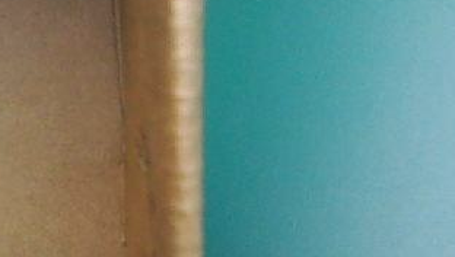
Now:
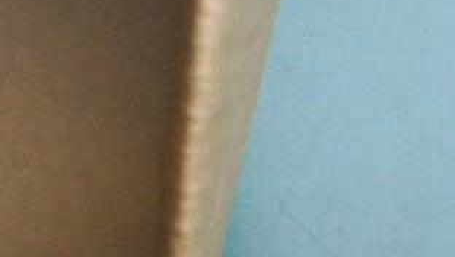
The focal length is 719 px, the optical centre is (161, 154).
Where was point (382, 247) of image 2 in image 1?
out of view
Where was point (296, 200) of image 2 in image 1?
out of view
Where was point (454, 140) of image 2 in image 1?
out of view
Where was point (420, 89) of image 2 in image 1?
out of view
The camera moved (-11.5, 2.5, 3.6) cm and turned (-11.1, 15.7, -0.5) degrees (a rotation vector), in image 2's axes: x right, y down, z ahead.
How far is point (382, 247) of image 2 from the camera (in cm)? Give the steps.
Same point in image 1: out of view, so can't triangulate
Estimated depth ≈ 33.3 cm
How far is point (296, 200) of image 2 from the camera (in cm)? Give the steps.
Same point in image 1: out of view, so can't triangulate
Estimated depth ≈ 33.9 cm
